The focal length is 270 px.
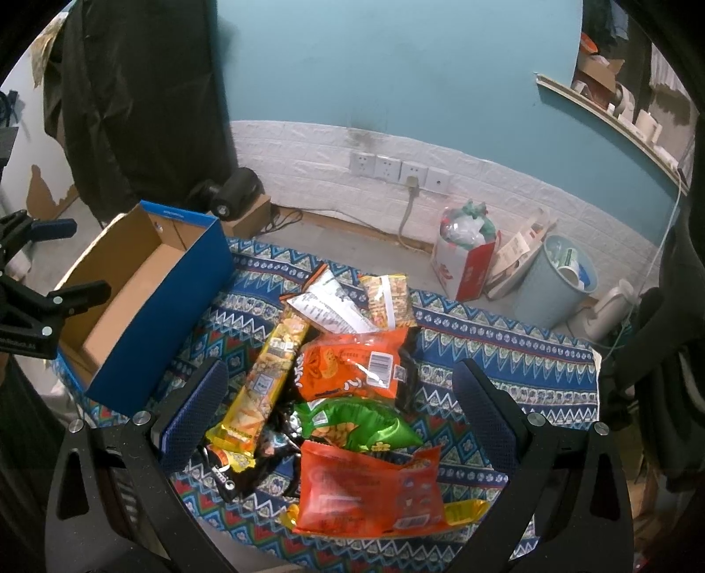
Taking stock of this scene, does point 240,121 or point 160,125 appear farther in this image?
point 240,121

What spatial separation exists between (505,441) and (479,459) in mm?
298

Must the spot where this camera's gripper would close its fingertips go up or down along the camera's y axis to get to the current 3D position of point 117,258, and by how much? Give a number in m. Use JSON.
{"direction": "up", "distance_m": 0.087}

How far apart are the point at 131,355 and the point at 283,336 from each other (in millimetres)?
198

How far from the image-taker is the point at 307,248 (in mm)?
993

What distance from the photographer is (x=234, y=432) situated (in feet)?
0.747

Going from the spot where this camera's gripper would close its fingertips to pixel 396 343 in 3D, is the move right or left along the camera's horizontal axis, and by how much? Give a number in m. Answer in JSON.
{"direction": "right", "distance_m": 0.053}

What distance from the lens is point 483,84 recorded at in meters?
0.501

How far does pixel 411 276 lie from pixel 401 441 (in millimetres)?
732

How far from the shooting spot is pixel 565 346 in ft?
1.068

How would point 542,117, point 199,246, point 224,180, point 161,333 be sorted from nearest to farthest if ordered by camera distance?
point 161,333
point 199,246
point 542,117
point 224,180

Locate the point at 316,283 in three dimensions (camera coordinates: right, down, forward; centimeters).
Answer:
(-3.2, -0.2, 33.6)

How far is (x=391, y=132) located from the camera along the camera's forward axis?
0.723 meters

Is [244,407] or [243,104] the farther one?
[243,104]

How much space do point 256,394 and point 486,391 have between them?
0.244 meters

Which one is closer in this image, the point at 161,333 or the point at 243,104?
the point at 161,333

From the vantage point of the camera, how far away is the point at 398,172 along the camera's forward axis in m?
0.812

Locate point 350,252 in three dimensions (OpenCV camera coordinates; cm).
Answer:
(3.3, -11.8, 98.4)

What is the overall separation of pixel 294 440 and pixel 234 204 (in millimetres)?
848

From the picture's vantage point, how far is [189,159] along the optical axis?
0.764 metres

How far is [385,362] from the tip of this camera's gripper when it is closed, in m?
0.127

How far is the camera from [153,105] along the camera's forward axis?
518 mm

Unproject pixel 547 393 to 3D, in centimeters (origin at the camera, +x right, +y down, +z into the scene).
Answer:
(31.3, 16.6, 30.1)

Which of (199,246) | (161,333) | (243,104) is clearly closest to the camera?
(161,333)

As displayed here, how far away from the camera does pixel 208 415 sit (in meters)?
0.084

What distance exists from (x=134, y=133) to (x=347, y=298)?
76.9 centimetres

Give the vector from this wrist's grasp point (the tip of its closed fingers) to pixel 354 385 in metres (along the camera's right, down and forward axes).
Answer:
(0.012, 0.068, 0.141)
